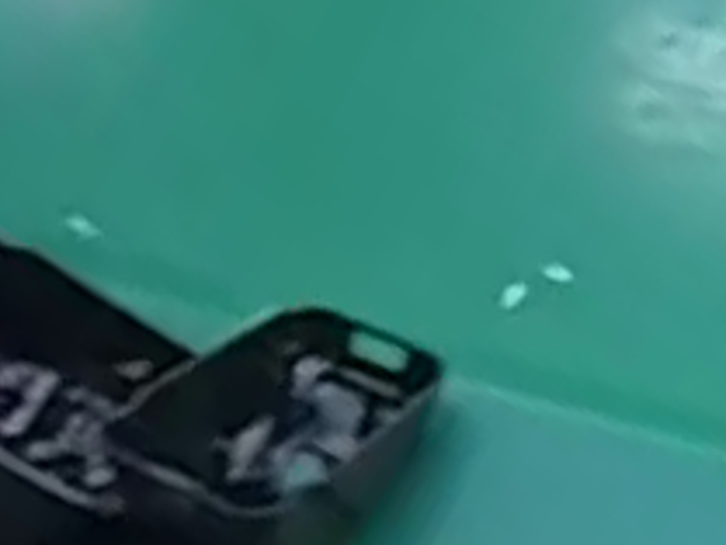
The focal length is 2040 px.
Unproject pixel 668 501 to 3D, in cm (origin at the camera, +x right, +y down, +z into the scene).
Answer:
(6.2, 4.7, 41.4)

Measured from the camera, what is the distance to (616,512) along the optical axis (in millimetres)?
411

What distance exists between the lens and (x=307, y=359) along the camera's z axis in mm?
432

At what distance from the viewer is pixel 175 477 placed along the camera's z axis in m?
0.39

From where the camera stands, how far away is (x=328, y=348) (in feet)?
1.43

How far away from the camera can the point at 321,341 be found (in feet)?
1.43

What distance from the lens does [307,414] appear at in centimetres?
43.2

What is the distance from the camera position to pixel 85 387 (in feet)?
1.48

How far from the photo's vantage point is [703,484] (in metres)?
0.42

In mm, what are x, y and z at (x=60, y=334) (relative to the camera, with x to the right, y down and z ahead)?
(-64, 13, 446)

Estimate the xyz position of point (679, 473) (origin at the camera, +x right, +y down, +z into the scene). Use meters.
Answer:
(0.065, 0.042, 0.417)

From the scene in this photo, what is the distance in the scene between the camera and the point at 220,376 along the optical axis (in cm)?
42.0
